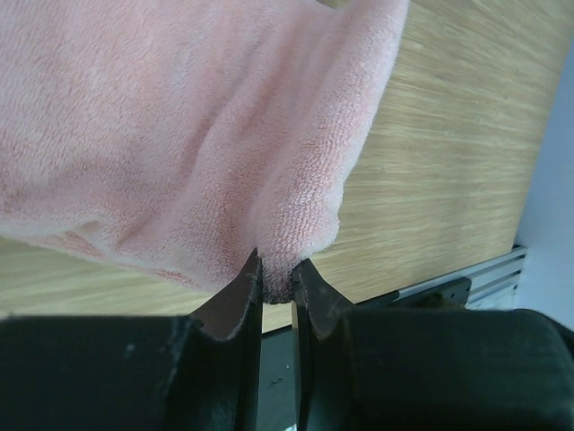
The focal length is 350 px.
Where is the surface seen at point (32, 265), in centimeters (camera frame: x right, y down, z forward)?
(-12.7, 2.4, 17.3)

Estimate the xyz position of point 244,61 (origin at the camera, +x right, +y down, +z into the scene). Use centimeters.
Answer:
(-2.4, -8.8, 19.7)

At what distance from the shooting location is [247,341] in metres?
0.07

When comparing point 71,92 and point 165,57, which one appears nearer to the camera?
point 71,92

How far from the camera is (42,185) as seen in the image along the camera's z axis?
0.513 ft

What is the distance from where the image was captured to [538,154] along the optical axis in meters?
0.57

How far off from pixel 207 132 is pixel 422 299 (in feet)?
1.10

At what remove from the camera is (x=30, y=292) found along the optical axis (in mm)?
175

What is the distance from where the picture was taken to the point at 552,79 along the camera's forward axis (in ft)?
1.63

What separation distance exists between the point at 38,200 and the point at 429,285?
40.3 cm

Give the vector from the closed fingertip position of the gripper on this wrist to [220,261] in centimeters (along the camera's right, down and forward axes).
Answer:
(-2.8, 0.2, 1.4)

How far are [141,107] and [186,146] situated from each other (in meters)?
0.03

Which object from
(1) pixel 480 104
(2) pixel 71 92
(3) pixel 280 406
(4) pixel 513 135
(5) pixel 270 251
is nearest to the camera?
(5) pixel 270 251

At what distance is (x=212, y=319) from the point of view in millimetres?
80

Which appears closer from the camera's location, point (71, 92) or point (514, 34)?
point (71, 92)

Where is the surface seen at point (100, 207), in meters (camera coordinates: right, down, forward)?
(-0.088, -0.005, 0.165)

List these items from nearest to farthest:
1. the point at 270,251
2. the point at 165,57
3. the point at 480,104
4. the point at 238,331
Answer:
1. the point at 238,331
2. the point at 270,251
3. the point at 165,57
4. the point at 480,104

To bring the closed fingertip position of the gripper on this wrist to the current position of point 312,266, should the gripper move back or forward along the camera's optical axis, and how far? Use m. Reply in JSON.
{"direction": "back", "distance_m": 0.021}

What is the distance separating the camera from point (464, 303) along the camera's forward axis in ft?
1.60

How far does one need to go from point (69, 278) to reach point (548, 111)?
0.63 meters

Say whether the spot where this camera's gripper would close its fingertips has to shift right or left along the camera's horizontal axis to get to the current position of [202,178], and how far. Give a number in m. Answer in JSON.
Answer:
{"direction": "left", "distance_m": 0.038}

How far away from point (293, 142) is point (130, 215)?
0.283 feet

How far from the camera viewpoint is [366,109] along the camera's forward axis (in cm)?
15.2

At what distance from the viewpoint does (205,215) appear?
0.540 feet

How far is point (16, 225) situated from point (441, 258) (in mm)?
420

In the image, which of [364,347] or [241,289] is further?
[241,289]

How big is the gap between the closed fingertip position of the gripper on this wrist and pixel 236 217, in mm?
30
